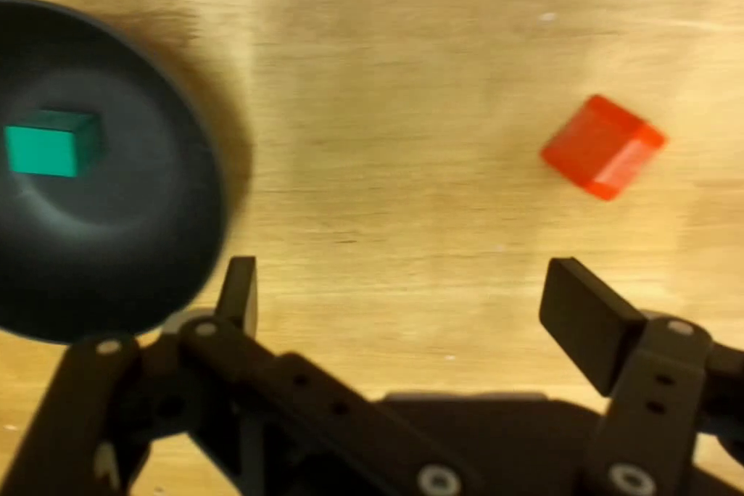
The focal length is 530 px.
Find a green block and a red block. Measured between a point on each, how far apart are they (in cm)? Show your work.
Green block: at (54, 139), depth ~ 25.9 cm
Red block: at (602, 146), depth ~ 26.1 cm
Gap in the image plane ~ 26.8 cm
Depth gap = 26.1 - 25.9 = 0.2 cm
Straight-line distance = sqrt(gap in the image plane**2 + depth gap**2) = sqrt(26.8**2 + 0.2**2) = 26.8 cm
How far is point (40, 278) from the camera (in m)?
0.305
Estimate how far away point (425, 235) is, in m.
0.320
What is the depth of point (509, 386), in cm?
37.4
